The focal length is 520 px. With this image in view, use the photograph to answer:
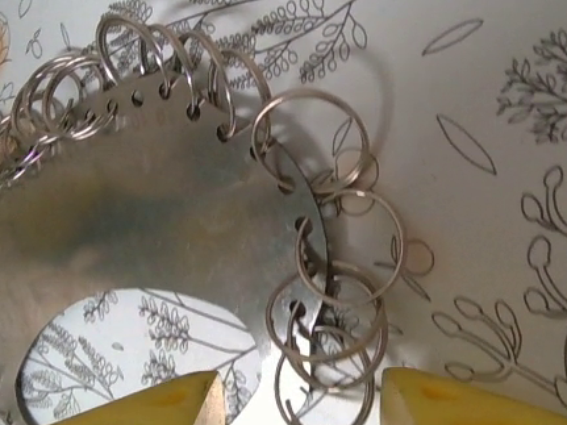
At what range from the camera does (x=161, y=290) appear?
13.6cm

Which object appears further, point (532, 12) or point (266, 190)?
point (266, 190)

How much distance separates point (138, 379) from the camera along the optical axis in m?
0.15

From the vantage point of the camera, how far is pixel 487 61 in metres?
0.09

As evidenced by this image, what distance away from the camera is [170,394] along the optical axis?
8.3 centimetres

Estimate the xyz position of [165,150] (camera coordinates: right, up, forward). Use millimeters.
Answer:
(-29, 15, 128)

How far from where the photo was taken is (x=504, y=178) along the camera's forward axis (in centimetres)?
8.6

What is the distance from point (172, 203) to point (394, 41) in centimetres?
6.6

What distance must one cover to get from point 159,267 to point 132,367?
35 millimetres

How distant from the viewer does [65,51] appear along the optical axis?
0.15 meters

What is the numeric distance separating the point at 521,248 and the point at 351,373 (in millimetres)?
44

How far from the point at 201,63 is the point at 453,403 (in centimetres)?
8.8

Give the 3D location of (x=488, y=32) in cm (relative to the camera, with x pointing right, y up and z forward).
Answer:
(3.4, 3.0, 8.4)

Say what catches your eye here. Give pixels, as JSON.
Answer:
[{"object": "small silvery wire rings", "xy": [324, 337]}]

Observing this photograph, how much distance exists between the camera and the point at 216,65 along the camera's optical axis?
116mm

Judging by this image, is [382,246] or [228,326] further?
[228,326]

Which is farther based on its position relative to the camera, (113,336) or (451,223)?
(113,336)

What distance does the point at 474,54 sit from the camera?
0.281 feet
